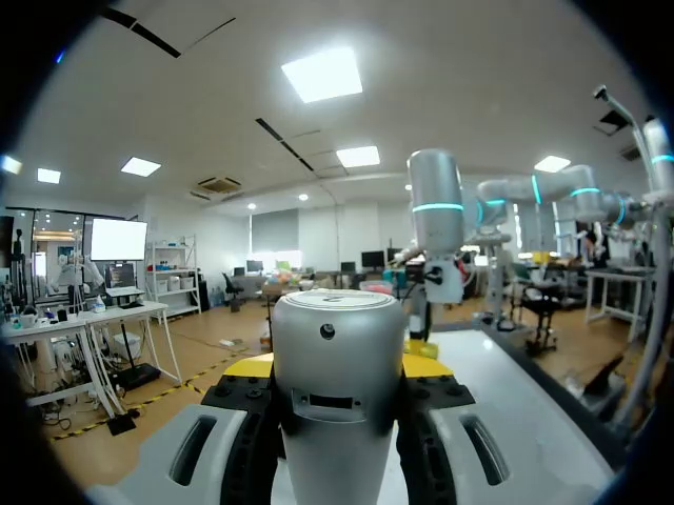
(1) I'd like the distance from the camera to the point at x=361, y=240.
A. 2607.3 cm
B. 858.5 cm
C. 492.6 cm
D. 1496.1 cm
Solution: C.
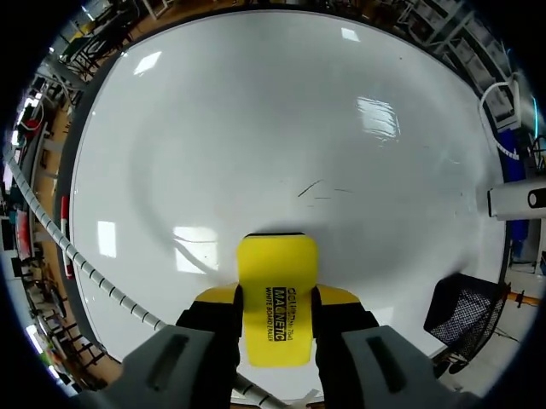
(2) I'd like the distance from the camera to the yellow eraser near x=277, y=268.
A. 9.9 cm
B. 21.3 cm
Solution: A.
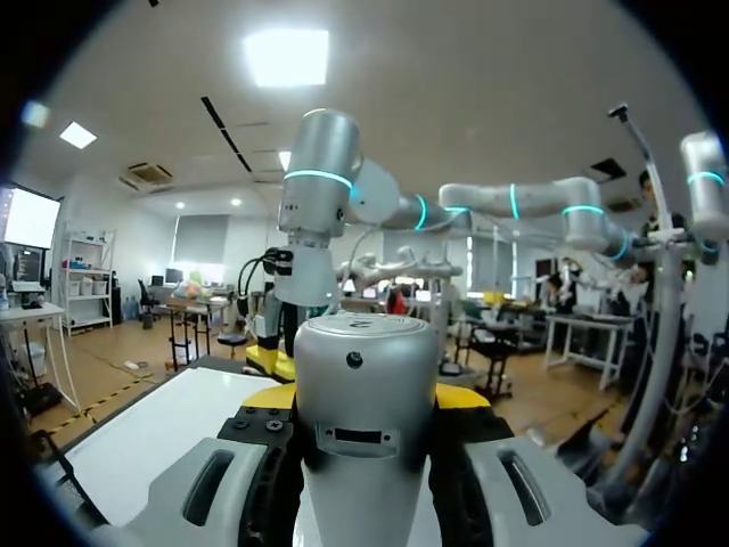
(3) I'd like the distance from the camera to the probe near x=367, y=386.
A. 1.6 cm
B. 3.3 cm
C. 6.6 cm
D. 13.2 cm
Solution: C.
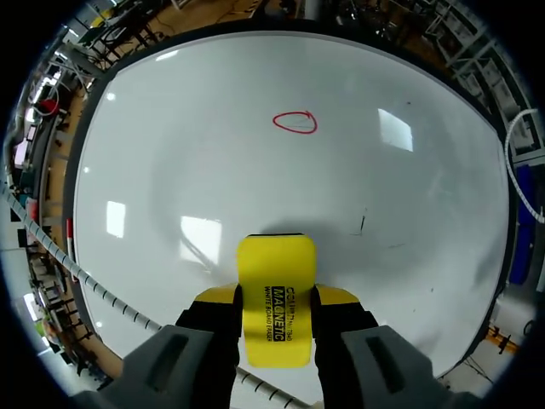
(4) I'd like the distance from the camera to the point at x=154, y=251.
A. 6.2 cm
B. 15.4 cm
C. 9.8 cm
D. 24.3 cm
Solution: B.
